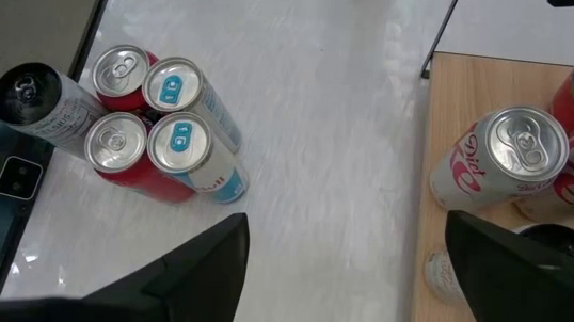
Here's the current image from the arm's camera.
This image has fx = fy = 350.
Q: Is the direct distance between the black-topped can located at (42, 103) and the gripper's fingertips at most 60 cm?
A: yep
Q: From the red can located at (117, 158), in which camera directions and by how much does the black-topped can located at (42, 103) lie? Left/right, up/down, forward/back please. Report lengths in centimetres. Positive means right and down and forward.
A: (-4.8, -4.1, -2.1)
